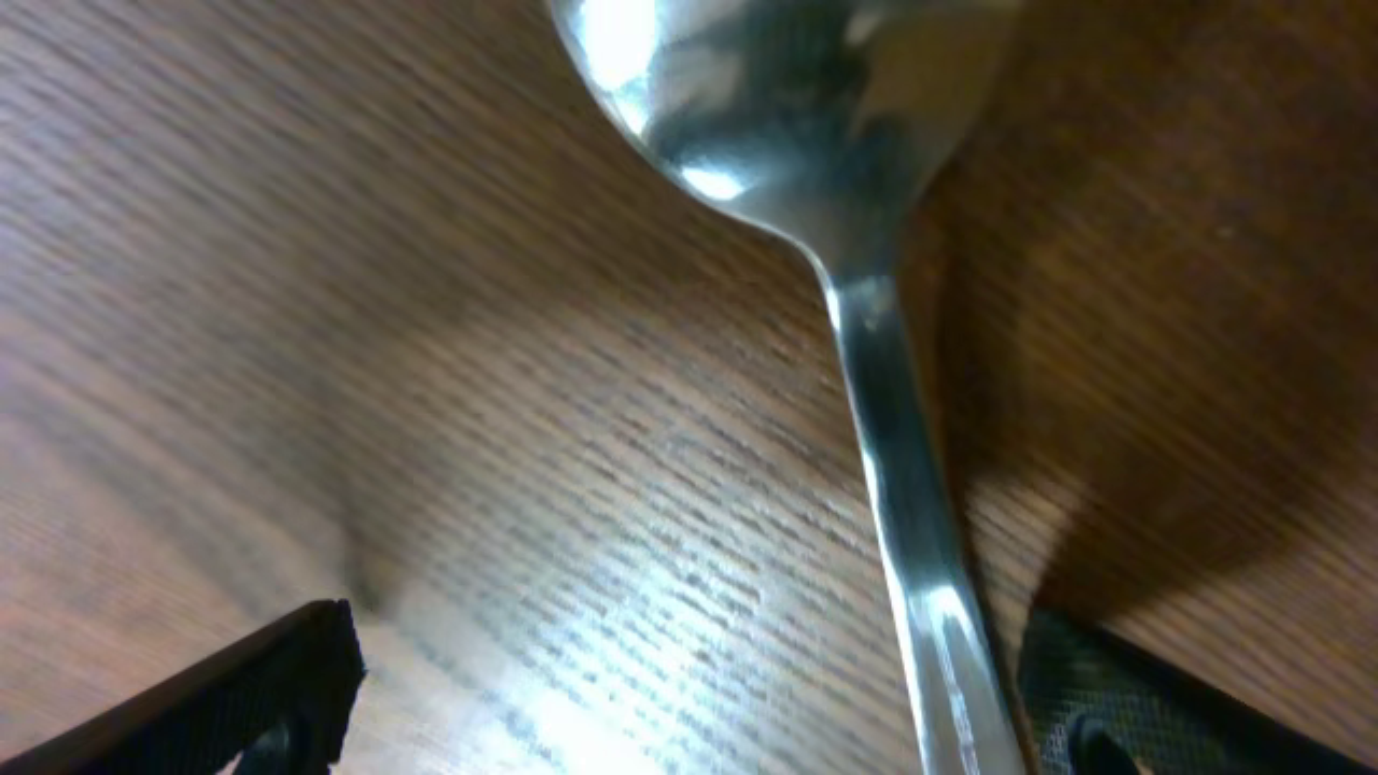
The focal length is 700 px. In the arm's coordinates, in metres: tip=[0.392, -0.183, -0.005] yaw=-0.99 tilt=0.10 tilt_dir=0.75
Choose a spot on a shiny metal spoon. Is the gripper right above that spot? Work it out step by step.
Shiny metal spoon: pixel (797, 104)
Where the gripper would land: (682, 616)
Gap right in the picture ≈ 0.011 m
Gap up in the picture ≈ 0.068 m
Picture right, in the arm's axes = (cos(yaw), sin(yaw)) = (cos(-0.99), sin(-0.99)) = (0.549, -0.836)
Picture up, in the arm's axes = (-sin(yaw), cos(yaw)) = (0.836, 0.549)
Move = gap right * picture right + gap up * picture up = 0.011 * (0.549, -0.836) + 0.068 * (0.836, 0.549) = (0.063, 0.028) m
Goal = tip + move = (0.392, -0.183) + (0.063, 0.028) = (0.455, -0.155) m
Distance to move = sqrt(0.063^2 + 0.028^2) = 0.069 m
Lined up (within 0.02 m)? 0.069 >= 0.02, so no
